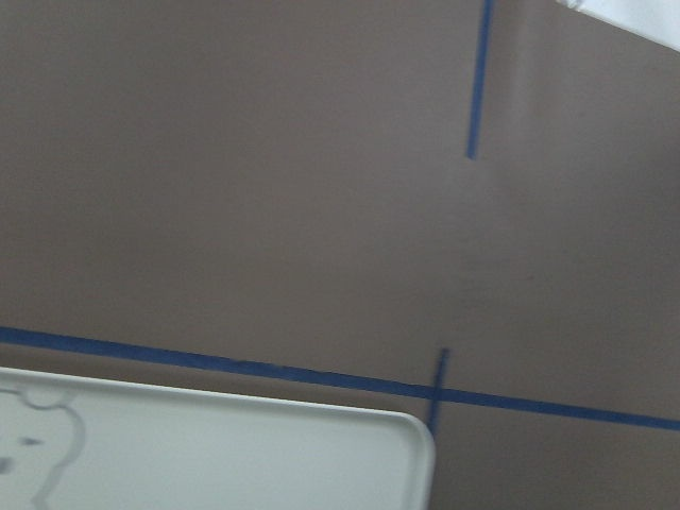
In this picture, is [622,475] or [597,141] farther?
[597,141]

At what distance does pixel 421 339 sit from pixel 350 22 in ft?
0.896

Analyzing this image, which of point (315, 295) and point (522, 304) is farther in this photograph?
point (522, 304)

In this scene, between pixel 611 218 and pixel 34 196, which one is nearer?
pixel 34 196

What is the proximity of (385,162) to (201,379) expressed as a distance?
0.222m

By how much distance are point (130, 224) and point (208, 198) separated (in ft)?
0.190

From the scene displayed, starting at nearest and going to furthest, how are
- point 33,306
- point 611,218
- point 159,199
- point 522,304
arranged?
point 33,306 < point 159,199 < point 522,304 < point 611,218

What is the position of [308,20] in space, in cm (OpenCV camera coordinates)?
(-2.7, -19.7, 41.1)

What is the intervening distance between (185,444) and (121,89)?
25.6 cm

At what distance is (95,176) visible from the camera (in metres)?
0.348

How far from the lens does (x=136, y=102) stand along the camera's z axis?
36.3 centimetres

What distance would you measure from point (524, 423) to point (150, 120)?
381 millimetres

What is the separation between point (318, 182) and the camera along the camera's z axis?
0.392 meters

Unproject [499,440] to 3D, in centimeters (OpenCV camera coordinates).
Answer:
(13.0, 14.9, 40.4)

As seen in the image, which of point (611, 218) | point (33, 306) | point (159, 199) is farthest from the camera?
point (611, 218)

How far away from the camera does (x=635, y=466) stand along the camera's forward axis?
0.434 m

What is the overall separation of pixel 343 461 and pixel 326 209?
189 mm

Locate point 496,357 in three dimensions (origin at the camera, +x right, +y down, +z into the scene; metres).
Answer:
(0.130, 0.083, 0.411)

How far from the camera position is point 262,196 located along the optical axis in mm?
378

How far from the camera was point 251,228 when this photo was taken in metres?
0.372

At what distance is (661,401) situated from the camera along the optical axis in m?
0.441

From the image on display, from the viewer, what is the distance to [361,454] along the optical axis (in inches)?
14.21

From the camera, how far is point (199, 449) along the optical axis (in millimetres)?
330
